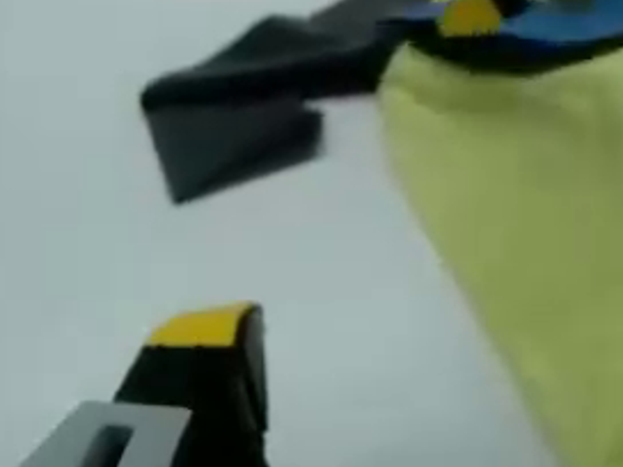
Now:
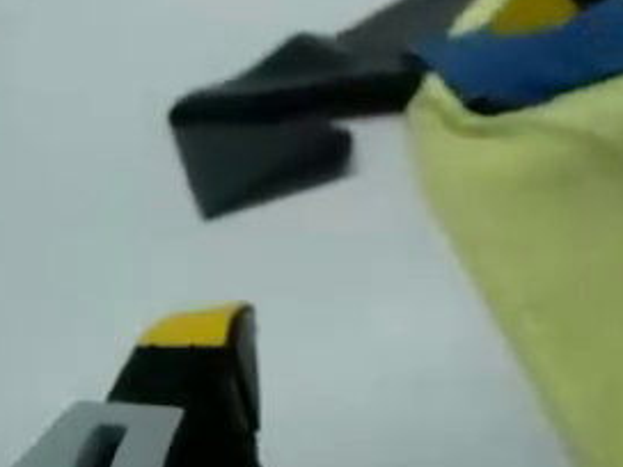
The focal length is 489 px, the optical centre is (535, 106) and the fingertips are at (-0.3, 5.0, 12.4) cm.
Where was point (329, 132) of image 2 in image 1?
[299, 113]
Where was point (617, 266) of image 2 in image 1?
[590, 249]
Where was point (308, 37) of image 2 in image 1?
[279, 19]
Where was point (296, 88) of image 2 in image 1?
[267, 69]
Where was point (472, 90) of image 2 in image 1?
[444, 69]
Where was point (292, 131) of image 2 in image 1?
[262, 113]
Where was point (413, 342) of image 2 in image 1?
[386, 327]
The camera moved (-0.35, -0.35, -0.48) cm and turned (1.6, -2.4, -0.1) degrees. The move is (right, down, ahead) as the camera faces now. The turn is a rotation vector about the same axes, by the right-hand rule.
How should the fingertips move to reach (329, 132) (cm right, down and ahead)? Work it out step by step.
Match in image 1: (299, 113)
Lens distortion: too large to triangulate
Estimated depth ≈ 25.9 cm
Right of the camera ≈ -11.7 cm
Down from the camera ≈ 1.5 cm
Offset = (right, down, depth) - fingertips = (-11.7, 1.5, 25.9) - (-0.3, 5.0, 12.4) = (-11.4, -3.5, 13.5) cm
If I closed now, would that point be between the fingertips? no
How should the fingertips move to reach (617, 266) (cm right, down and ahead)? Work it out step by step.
Match in image 1: (590, 249)
Lens distortion: small
With the camera's turn undone = (590, 249) rotated by (-1.6, 2.4, 0.1) degrees = (611, 265)
Parallax in x = 611 - 617 = -6 px, too small to triangulate
Estimated depth ≈ 21.8 cm
Right of the camera ≈ 3.8 cm
Down from the camera ≈ 7.5 cm
Offset = (right, down, depth) - fingertips = (3.8, 7.5, 21.8) - (-0.3, 5.0, 12.4) = (4.1, 2.5, 9.4) cm
If I closed now, would that point be between the fingertips? no
